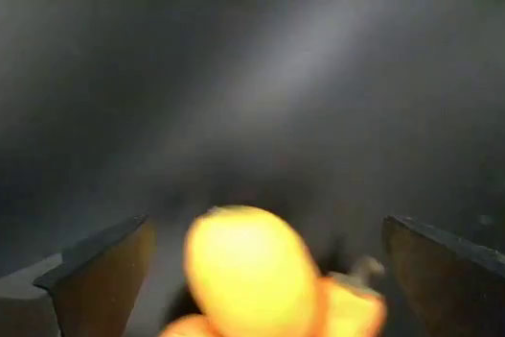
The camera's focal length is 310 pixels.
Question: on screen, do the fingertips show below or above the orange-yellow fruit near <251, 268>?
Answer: Above

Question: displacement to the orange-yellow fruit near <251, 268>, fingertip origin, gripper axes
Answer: Left by 0.7 cm, down by 3.1 cm and forward by 2.0 cm

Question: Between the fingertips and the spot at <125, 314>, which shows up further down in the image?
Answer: The spot at <125, 314>

